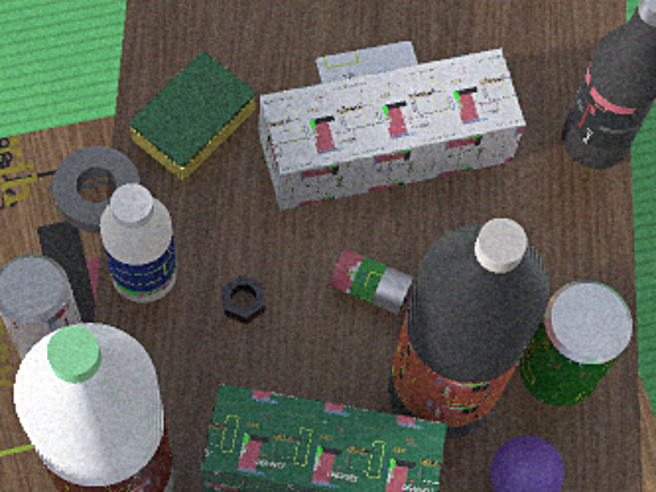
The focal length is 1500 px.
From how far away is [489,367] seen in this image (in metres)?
1.011

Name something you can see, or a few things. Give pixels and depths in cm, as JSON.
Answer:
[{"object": "bottle", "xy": [138, 245], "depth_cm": 112.0}, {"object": "box", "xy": [389, 128], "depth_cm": 120.7}]

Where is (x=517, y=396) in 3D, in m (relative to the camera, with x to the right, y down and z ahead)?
(0.152, 0.121, 1.203)

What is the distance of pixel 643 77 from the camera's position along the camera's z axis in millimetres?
1143

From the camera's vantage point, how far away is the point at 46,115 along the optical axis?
2.130 m

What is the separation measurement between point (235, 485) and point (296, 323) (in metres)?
0.167

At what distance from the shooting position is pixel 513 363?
1.034 metres

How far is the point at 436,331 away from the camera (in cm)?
98.2

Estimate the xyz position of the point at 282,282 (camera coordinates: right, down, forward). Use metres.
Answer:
(-0.037, 0.030, 1.231)

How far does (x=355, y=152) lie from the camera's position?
1.198 m

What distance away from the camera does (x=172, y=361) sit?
1201mm

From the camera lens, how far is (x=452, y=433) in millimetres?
1171

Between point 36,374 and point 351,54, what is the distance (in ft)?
1.656
